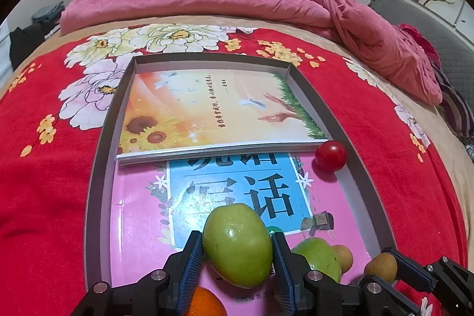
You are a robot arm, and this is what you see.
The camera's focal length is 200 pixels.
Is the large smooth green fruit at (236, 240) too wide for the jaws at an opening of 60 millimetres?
No
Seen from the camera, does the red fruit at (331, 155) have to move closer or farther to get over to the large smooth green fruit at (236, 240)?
Closer
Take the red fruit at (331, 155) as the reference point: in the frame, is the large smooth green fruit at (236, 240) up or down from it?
Down
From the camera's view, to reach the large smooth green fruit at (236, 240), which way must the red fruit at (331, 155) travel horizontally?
Left
